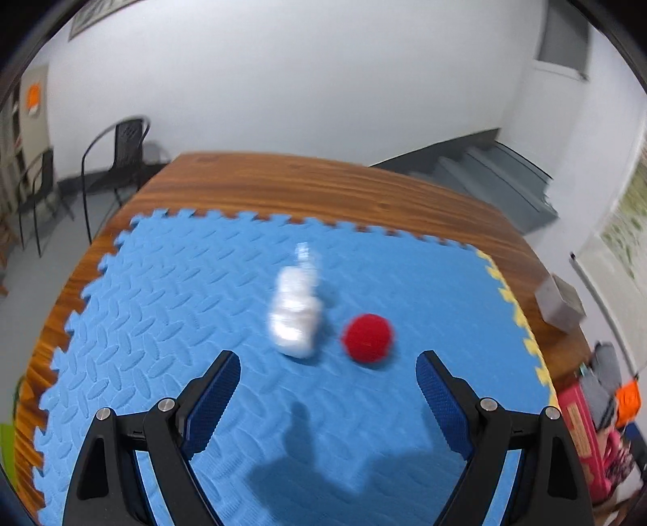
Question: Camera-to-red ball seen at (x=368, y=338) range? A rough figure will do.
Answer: It's about 163 mm away.

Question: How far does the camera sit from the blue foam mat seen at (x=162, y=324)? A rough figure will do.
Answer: 174 mm or so.

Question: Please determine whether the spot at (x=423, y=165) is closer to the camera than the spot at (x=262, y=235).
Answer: No

